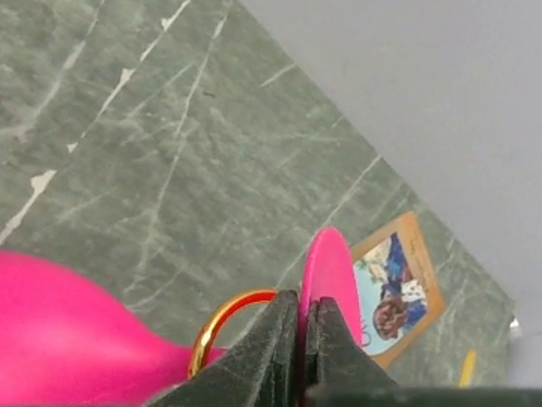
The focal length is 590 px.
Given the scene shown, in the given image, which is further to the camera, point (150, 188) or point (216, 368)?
point (150, 188)

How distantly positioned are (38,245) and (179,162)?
0.456 feet

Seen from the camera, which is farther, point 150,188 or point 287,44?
point 287,44

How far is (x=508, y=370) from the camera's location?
2.651 feet

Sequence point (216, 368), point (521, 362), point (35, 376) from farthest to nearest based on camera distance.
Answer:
point (521, 362) > point (35, 376) > point (216, 368)

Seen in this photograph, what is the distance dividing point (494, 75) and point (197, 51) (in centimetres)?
28.2

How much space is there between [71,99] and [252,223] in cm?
18.4

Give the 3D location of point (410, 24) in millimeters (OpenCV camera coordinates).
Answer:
(131, -168, 552)

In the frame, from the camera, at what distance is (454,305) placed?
72.4 cm

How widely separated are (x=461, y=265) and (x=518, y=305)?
0.450 ft

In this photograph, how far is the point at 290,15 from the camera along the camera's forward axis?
0.602 m

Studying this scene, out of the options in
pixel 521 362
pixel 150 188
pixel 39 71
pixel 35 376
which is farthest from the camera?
pixel 521 362

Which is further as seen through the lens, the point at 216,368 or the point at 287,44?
the point at 287,44

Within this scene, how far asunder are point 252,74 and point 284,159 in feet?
0.294

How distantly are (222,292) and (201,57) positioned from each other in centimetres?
21.6

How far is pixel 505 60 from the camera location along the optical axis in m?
0.537

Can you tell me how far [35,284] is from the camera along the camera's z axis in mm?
185

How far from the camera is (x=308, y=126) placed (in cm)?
62.9

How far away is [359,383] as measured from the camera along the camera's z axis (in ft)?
0.278

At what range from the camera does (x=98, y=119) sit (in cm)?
47.5

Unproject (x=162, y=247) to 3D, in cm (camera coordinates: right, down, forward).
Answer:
(-8.6, 3.5, 48.1)

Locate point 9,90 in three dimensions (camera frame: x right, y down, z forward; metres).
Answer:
(-0.182, -0.078, 0.436)

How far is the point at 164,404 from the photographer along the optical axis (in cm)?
8.1
